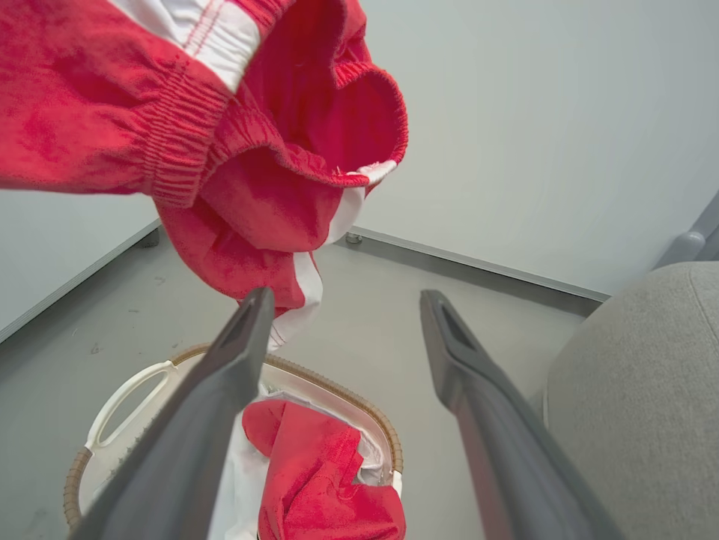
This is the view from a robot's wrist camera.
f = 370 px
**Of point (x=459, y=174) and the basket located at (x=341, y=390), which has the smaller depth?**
the basket located at (x=341, y=390)

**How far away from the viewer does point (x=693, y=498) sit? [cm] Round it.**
23 cm

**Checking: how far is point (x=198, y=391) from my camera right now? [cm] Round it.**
7 cm

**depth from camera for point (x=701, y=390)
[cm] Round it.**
27 cm

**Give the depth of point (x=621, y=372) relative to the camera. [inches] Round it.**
13 in

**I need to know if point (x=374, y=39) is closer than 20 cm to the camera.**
no

